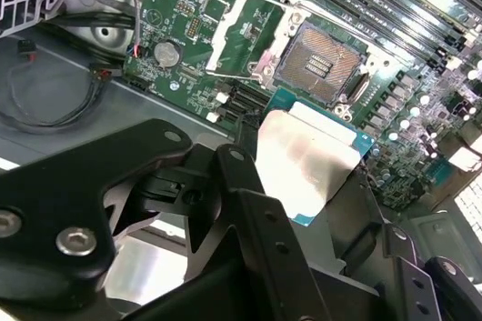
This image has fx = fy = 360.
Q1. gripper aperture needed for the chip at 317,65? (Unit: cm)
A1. It measures about 5.6 centimeters.

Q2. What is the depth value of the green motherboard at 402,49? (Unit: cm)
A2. 28.5 centimeters from the camera.

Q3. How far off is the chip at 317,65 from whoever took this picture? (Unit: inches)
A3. I'd say 11.5 inches.

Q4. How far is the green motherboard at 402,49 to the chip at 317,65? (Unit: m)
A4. My estimate is 0.068 meters.

